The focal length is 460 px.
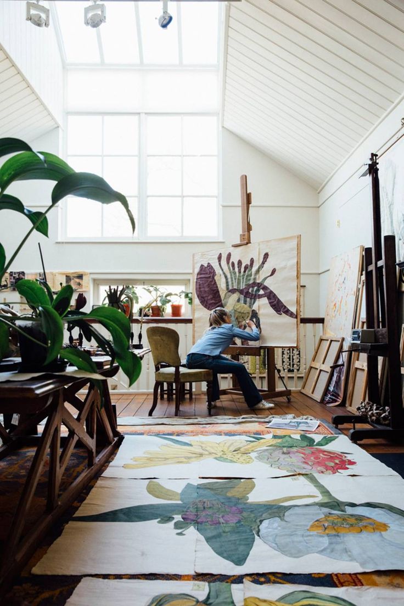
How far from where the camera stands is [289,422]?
3420mm

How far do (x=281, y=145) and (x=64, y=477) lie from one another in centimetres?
528

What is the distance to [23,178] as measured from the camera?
4.79 feet

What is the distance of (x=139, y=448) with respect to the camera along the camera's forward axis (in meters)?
2.76

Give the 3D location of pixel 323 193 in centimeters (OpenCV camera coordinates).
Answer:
(173, -156, 662)

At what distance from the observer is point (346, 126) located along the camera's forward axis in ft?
15.5

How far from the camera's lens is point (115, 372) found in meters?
2.72

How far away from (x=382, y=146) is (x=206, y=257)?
2.07 metres

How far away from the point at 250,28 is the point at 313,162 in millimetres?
2063

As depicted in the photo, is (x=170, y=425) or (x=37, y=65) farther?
(x=37, y=65)

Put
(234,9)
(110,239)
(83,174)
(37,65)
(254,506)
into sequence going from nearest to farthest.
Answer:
(83,174), (254,506), (234,9), (37,65), (110,239)

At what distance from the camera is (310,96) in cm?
472

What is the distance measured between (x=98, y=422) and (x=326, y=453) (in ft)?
4.32

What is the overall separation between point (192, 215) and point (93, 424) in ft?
17.2

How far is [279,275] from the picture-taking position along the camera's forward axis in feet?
14.9

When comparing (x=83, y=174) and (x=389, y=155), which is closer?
(x=83, y=174)

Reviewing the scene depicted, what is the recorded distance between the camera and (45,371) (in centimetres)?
173

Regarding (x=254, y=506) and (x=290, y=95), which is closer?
(x=254, y=506)

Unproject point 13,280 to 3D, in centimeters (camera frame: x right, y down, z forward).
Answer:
(-274, -33, 675)

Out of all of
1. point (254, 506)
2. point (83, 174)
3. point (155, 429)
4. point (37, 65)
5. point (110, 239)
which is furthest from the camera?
point (110, 239)

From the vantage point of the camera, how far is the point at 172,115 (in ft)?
23.7

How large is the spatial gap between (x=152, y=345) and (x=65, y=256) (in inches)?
133

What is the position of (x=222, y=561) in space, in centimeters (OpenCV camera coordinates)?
(6, 80, 143)
